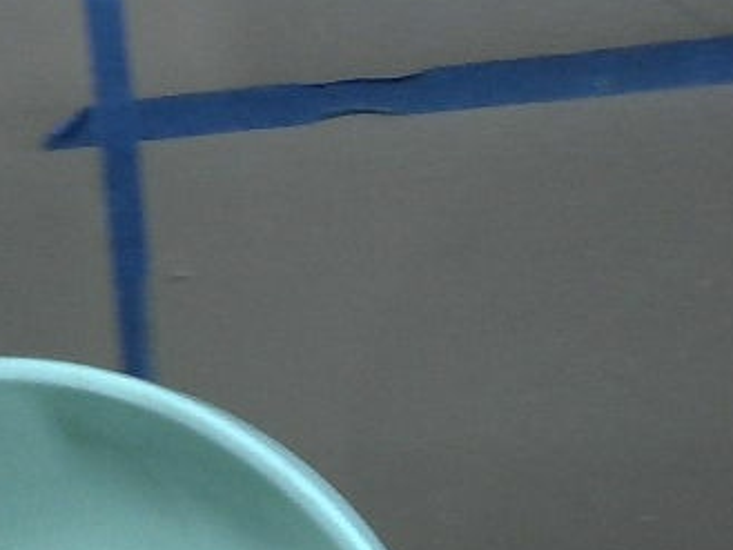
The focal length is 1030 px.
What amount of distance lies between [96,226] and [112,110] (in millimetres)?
28

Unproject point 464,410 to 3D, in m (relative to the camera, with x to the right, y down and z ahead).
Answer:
(0.022, 0.031, 0.234)

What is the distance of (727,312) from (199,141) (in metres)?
0.125

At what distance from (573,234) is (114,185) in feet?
0.354

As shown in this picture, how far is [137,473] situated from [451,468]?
8.0 cm

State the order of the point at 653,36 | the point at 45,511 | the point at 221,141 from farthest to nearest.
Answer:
1. the point at 221,141
2. the point at 653,36
3. the point at 45,511

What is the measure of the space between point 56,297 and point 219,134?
5.7 cm

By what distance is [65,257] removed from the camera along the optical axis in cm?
24.9

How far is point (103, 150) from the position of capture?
9.66 inches

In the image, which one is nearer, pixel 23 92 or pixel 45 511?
pixel 45 511

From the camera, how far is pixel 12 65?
248mm

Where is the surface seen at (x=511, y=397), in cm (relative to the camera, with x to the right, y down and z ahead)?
(3.2, 2.7, 23.1)

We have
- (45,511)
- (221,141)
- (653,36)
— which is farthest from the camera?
(221,141)

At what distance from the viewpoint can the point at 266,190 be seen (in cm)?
23.9

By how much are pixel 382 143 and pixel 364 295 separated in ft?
0.114

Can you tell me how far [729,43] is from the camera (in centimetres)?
21.6

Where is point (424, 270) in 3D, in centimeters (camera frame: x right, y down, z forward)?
(1.3, -0.1, 23.3)

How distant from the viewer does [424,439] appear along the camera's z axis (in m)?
0.236

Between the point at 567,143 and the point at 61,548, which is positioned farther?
the point at 567,143

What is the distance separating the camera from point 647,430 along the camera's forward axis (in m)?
0.226

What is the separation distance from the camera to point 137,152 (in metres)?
0.244

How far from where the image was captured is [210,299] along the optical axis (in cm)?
24.3

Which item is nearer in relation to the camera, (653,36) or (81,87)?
(653,36)
